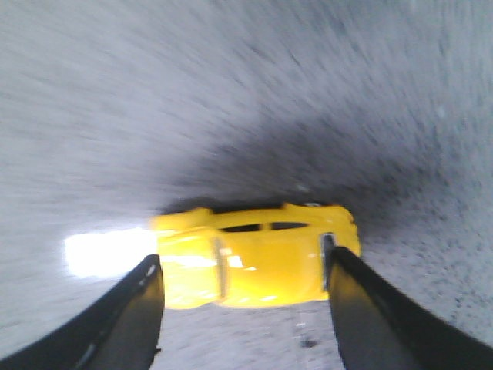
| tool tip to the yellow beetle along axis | 4.6 centimeters |
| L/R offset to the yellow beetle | Right 0.3 centimeters |
